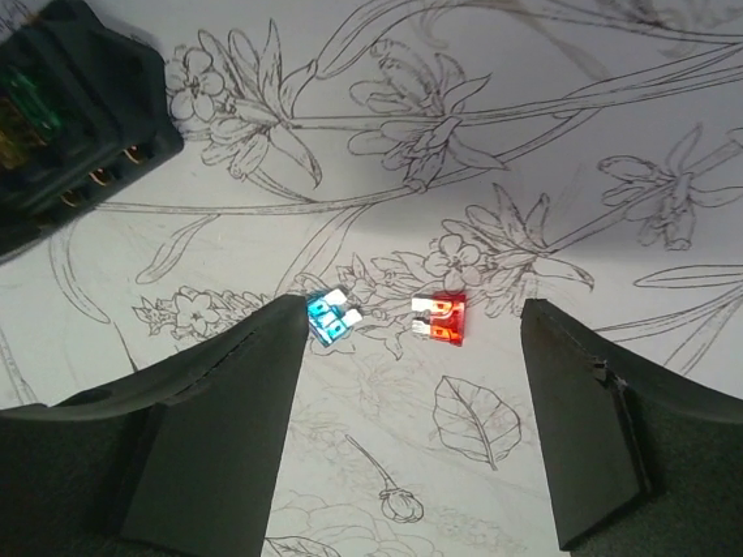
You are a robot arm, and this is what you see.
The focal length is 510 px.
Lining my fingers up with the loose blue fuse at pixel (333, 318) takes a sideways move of 2.6 cm left.
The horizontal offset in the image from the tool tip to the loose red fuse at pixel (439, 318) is 1.2 cm right.
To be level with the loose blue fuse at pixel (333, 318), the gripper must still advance 1.7 cm.
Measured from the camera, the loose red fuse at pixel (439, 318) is 18.2 cm away.
